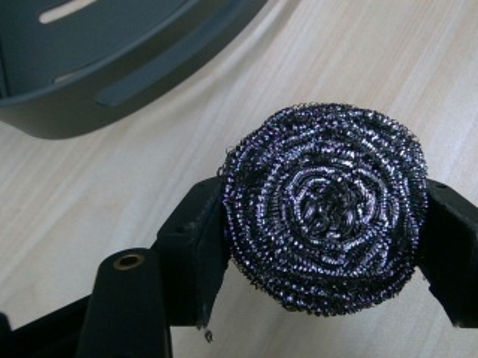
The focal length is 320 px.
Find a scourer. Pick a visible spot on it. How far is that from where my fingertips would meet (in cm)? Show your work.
Where the fingertips would meet: at (319, 197), depth ≈ 11.2 cm
Scourer: at (323, 173), depth ≈ 7.2 cm
Forward = object depth - fingertip depth = 7.2 - 11.2 = -4.0 cm
Right of the fingertips ≈ -0.3 cm
Down from the fingertips ≈ -0.8 cm
Straight-line distance = √(forward² + right² + down²) = √((-4.0)² + (-0.3)² + (-0.8)²) = 4.1 cm
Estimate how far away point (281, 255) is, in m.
0.072
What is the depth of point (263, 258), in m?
0.073
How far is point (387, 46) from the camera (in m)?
0.174
